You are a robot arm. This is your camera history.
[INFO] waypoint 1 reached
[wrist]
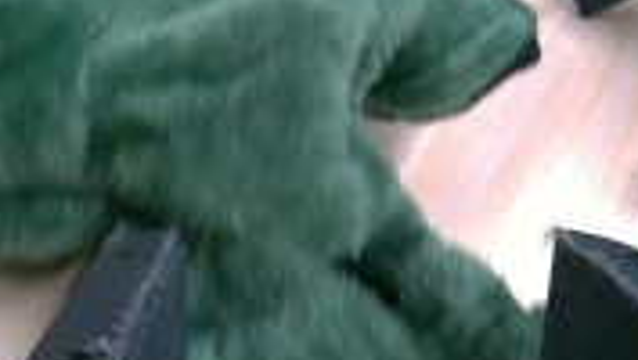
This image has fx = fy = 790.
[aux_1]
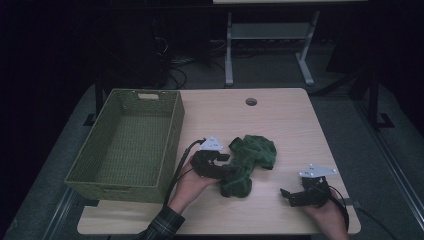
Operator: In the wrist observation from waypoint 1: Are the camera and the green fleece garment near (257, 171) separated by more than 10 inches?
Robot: no
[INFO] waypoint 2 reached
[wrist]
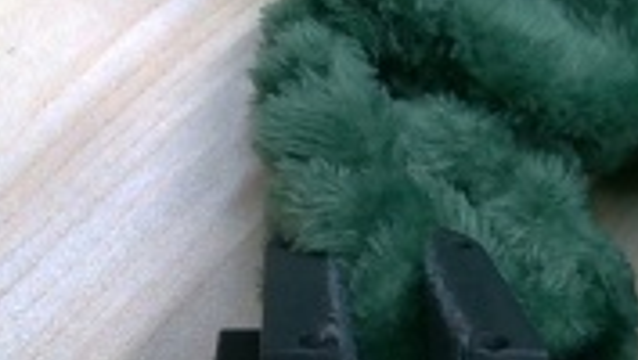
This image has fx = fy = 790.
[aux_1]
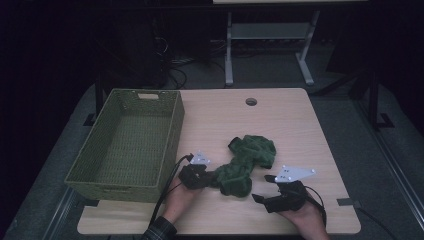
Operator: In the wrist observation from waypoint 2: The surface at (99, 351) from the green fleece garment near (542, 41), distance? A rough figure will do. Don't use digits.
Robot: three inches
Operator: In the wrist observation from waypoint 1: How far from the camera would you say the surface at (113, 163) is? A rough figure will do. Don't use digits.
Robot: six inches
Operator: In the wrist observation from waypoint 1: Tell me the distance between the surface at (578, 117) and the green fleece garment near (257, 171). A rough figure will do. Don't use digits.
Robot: six inches
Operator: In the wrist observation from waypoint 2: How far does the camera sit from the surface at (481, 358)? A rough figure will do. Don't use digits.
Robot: three inches
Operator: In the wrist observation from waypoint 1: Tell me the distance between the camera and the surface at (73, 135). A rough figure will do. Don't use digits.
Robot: six inches
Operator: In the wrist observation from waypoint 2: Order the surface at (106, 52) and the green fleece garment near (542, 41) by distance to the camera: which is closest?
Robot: the green fleece garment near (542, 41)
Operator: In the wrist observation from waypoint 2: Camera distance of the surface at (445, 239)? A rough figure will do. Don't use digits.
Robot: three inches
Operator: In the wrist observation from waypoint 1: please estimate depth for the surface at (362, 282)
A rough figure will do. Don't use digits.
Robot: six inches
